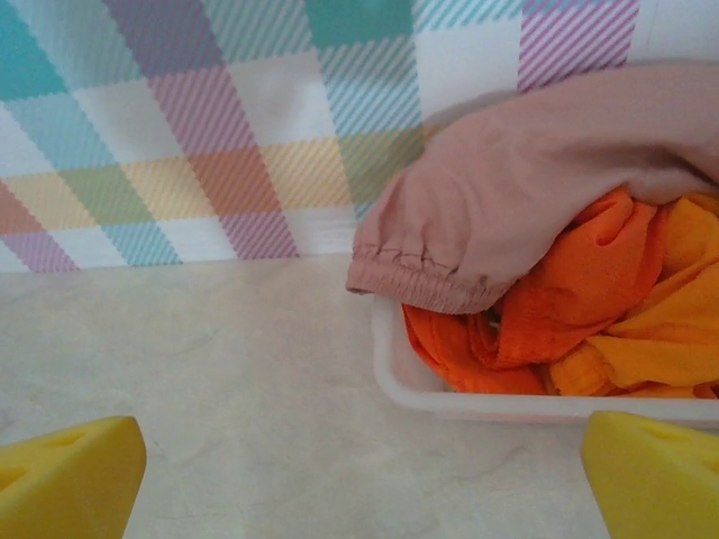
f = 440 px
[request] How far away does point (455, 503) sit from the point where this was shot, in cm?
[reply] 35.0 cm
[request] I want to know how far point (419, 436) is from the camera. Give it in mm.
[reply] 392 mm
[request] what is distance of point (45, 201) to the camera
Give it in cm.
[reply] 56.6 cm
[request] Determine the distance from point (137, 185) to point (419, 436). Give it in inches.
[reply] 16.9 in
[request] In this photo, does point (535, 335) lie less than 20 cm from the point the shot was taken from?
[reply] no
